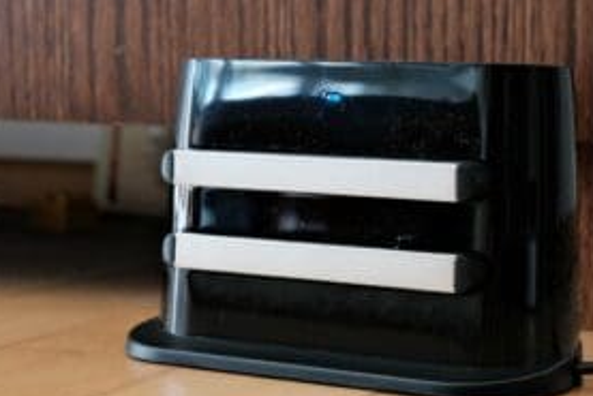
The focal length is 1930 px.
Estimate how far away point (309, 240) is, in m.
0.622
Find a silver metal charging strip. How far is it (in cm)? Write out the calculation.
Position in the image: (326, 176)
Opposite edges: (163, 168), (480, 185)
Size in the image = √((480 − 163)² + (185 − 168)²) = 317 px
Actual size ≈ 10.1 cm
Depth = focal length × actual size ÷ size in the image = 1930 × 10.1 ÷ 317 = 61.5 cm
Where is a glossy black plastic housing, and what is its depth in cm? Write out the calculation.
Position in the image: (472, 227)
Opposite edges: (176, 219), (574, 236)
Size in the image = √((574 − 176)² + (236 − 219)²) = 398 px
Actual size ≈ 12.6 cm
Depth = focal length × actual size ÷ size in the image = 1930 × 12.6 ÷ 398 = 61.1 cm
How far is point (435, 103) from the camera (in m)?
0.609
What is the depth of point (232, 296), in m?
0.628
